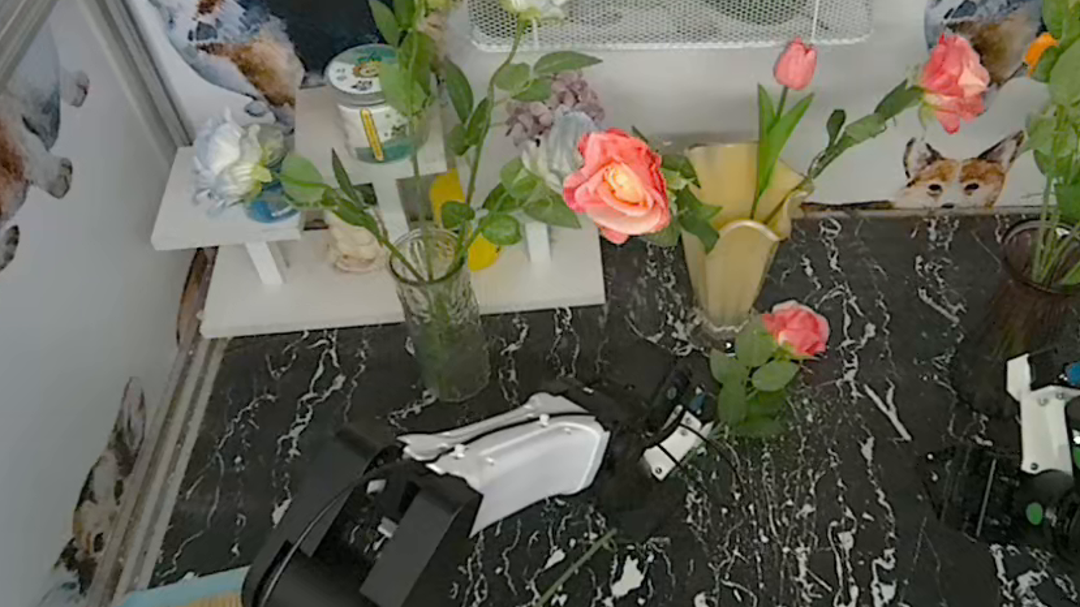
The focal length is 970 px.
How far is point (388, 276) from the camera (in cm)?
93.4
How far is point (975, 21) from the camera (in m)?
1.08
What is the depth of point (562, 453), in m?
0.65
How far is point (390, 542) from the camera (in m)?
0.57
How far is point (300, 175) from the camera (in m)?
0.85
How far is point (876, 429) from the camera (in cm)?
104.7
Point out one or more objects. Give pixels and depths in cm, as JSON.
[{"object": "pink tulip", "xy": [794, 65], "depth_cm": 90.5}, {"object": "white tiered shelf", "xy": [373, 222], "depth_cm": 91.6}, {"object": "yellow fluted vase", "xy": [731, 278], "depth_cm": 100.7}, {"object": "clear jar green lid", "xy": [369, 124], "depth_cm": 93.3}, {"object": "clear ribbed glass vase", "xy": [452, 353], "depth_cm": 101.1}, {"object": "small glass jar under shelf", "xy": [345, 249], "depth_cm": 117.4}]
